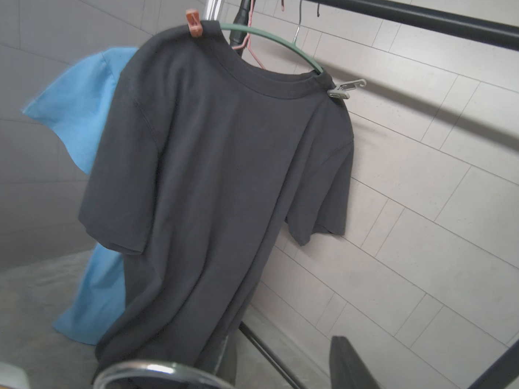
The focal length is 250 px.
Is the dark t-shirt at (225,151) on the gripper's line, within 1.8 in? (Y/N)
N

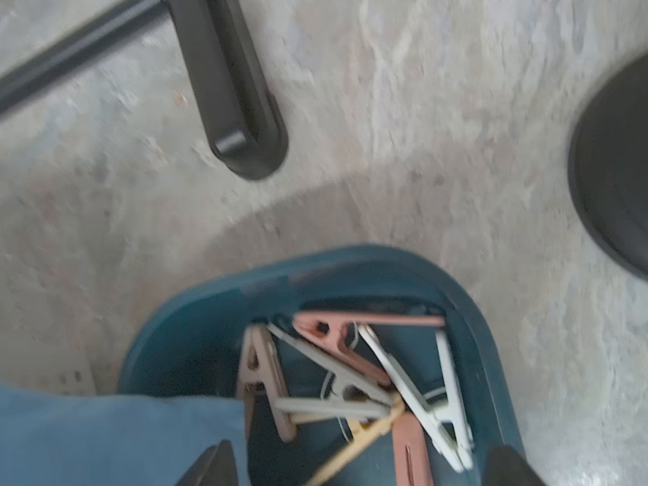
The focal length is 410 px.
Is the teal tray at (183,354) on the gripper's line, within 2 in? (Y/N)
N

